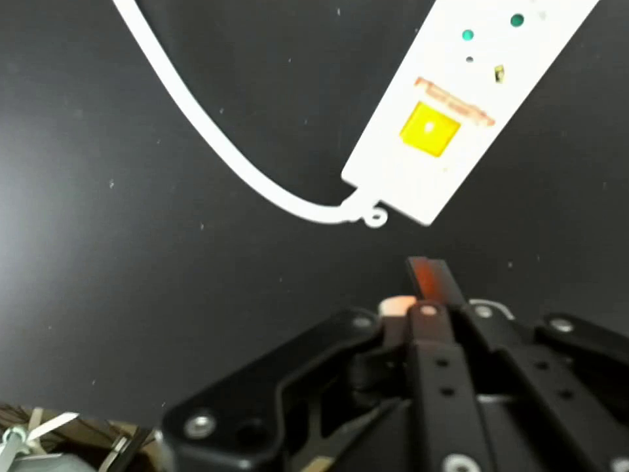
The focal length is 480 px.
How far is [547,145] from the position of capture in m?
0.23

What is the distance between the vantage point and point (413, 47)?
0.658 ft

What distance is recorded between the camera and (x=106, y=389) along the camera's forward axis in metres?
0.46

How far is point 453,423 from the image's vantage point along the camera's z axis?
0.08 metres

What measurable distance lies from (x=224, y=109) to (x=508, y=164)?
15.5 centimetres

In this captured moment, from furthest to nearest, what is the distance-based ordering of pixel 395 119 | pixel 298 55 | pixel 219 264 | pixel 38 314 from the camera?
1. pixel 38 314
2. pixel 219 264
3. pixel 298 55
4. pixel 395 119

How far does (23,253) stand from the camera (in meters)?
0.39

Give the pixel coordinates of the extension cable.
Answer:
(476, 79)

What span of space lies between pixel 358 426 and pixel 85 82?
0.26m

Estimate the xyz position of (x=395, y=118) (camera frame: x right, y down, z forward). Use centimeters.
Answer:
(3.6, -5.2, 20.9)

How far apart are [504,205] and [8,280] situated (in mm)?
391

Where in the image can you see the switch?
(430, 130)

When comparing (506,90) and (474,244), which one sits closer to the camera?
(506,90)

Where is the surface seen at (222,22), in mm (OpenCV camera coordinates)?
(-46, -107, 245)

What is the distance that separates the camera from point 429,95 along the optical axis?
208 mm

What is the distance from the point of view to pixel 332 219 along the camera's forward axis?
278 mm

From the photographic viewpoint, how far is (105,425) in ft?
6.32

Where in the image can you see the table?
(182,294)

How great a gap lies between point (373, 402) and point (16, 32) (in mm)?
294

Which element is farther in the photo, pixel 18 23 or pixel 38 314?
pixel 38 314

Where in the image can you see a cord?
(214,136)
